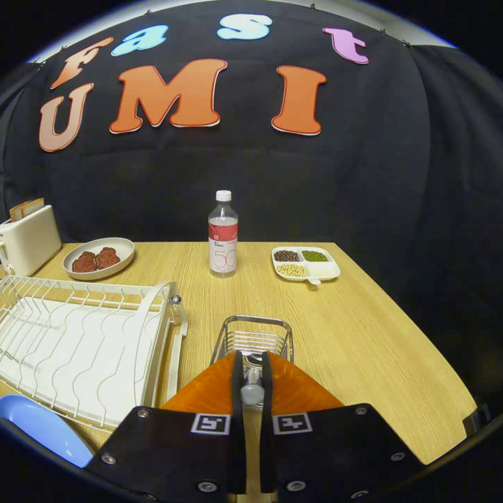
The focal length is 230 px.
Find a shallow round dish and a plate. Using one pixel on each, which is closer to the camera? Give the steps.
Shallow round dish: at (124, 246), depth ≈ 54.5 cm
Plate: at (323, 271), depth ≈ 47.0 cm
Depths: 47.0 < 54.5
Closer to the camera: plate
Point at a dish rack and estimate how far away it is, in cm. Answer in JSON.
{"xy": [65, 337], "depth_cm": 24.8}
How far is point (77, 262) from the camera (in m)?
0.450
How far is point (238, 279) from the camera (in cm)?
46.9
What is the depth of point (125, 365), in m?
0.237
